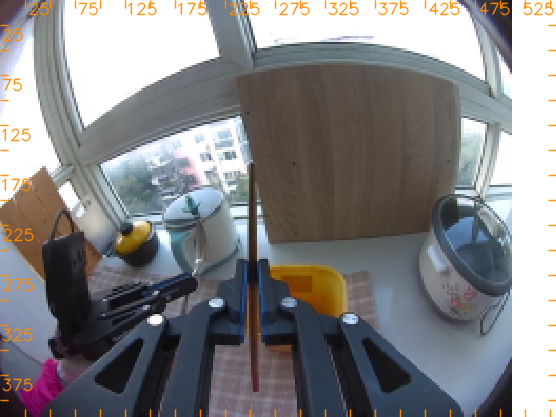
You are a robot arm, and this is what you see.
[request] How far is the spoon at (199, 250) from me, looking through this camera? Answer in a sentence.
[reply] As far as I can tell, the spoon at (199, 250) is 0.429 m from the camera.
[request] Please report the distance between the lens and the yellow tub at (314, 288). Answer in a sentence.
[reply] The yellow tub at (314, 288) is at a depth of 0.296 m.
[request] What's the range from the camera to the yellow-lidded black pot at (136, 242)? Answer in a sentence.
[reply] Seen from the camera, the yellow-lidded black pot at (136, 242) lies at a depth of 0.507 m.
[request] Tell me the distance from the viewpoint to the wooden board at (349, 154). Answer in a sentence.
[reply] From where the picture was taken, the wooden board at (349, 154) is about 0.359 m away.
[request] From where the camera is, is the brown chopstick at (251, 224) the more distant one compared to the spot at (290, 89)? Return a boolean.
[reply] False
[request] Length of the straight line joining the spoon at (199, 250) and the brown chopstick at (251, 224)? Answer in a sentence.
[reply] The real-world distance between the spoon at (199, 250) and the brown chopstick at (251, 224) is approximately 0.322 m.
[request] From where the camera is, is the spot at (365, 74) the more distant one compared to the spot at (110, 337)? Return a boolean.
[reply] True
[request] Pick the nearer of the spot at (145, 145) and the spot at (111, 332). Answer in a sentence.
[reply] Comparing how far the spot at (145, 145) and the spot at (111, 332) are from the camera, the nearer is the spot at (111, 332).
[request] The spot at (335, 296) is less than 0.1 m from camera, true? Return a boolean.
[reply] False
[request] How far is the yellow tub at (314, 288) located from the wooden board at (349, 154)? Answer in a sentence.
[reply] The distance from the yellow tub at (314, 288) to the wooden board at (349, 154) is 0.272 m.
